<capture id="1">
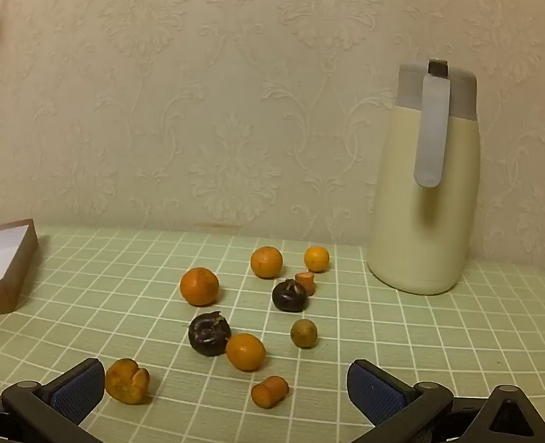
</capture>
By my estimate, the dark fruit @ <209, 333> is 31.2 centimeters from the camera.
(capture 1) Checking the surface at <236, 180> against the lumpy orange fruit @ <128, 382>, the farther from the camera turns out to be the surface at <236, 180>.
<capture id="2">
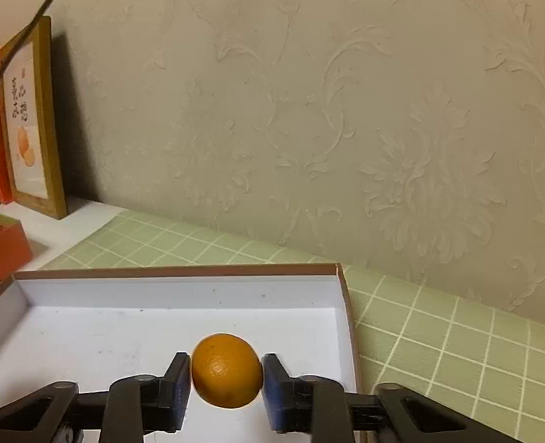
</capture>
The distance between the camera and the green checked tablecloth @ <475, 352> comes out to 24.2 centimeters.
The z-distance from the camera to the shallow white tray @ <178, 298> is 30.2 centimeters.
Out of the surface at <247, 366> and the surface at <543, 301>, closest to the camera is the surface at <247, 366>.
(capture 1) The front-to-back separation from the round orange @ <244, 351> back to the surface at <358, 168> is 22.3 centimeters.
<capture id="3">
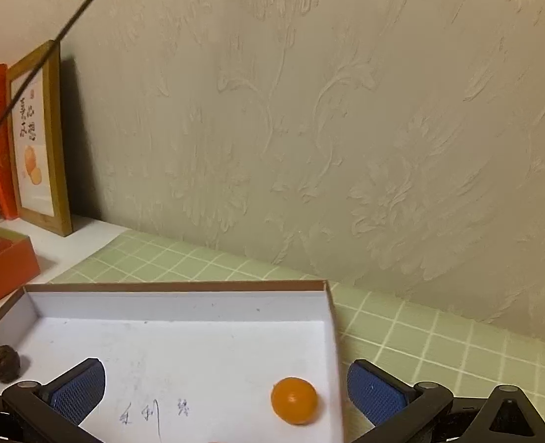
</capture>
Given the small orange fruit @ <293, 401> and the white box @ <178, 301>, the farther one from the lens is the white box.
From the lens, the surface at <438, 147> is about 30.3 centimeters away.
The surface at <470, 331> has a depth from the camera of 29.7 centimeters.
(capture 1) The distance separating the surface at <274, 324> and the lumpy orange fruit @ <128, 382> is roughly 16.3 centimeters.
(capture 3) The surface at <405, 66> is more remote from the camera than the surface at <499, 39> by 5.6 centimeters.
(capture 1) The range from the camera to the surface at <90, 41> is 47.4 centimeters.
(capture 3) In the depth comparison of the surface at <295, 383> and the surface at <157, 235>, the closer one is the surface at <295, 383>.
